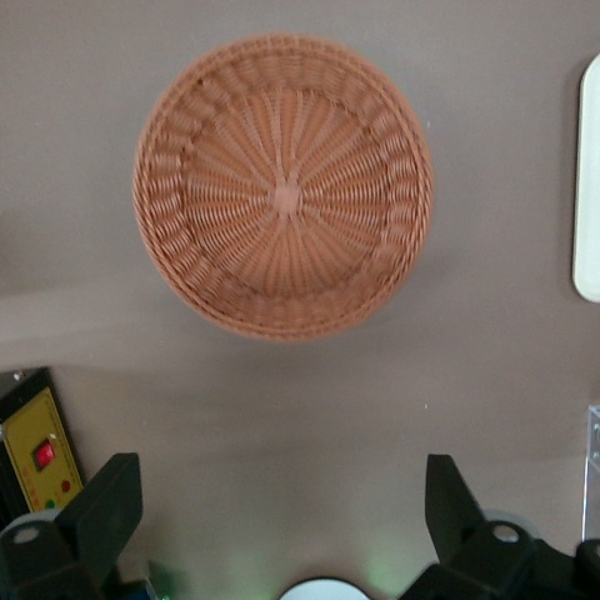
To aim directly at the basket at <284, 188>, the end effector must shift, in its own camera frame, up.
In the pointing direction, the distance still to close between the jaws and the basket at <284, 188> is 14.7 in.
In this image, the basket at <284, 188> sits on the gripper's left.
